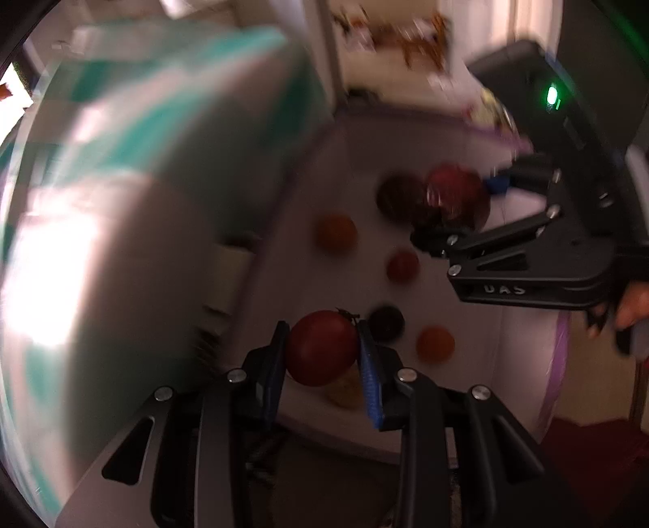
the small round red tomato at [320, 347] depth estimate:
10 cm.
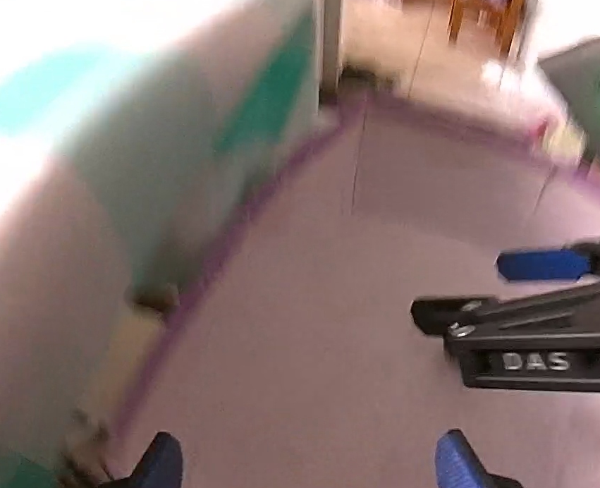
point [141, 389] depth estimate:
18 cm.
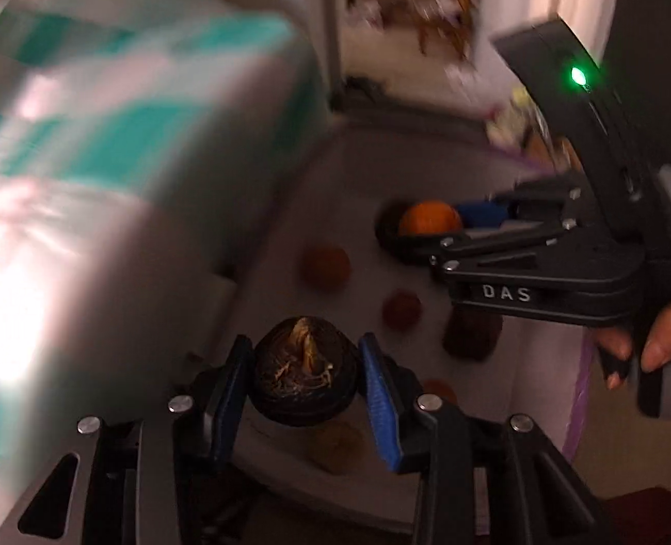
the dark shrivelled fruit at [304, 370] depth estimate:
10 cm.
